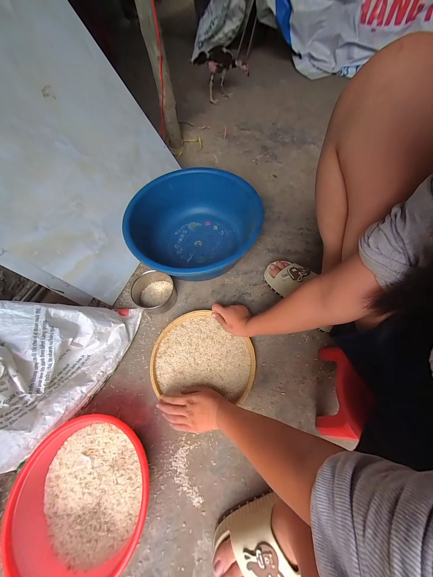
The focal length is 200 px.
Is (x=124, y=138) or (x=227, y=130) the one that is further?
(x=227, y=130)

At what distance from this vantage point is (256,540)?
0.325 metres

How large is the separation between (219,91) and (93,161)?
1.014 metres

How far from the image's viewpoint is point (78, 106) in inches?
20.55

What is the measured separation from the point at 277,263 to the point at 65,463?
709 millimetres

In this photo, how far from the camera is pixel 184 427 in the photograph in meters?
0.432

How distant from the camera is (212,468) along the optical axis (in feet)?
1.444

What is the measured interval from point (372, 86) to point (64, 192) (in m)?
0.634

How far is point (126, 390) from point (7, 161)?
58.9 centimetres

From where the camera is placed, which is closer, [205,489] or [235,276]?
[205,489]

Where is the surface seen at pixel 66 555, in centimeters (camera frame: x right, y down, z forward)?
(-28.1, 49.9, 37.2)

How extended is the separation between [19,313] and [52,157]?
37.8 cm

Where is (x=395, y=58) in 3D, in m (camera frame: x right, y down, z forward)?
(0.192, -0.246, 0.212)

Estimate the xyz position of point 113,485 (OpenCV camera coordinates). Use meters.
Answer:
(-0.216, 0.414, 0.418)

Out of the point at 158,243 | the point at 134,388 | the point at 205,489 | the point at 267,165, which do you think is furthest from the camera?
the point at 267,165

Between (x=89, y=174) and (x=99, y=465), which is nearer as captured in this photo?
(x=99, y=465)

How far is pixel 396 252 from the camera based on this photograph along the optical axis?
0.687ft

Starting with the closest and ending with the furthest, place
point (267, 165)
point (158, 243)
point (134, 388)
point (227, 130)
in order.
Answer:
point (134, 388) < point (158, 243) < point (267, 165) < point (227, 130)

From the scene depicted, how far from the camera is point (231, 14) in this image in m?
1.332

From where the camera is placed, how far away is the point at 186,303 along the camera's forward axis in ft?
2.024

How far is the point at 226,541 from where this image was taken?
0.357m

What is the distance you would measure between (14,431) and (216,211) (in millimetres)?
789

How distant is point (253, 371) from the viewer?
503 mm
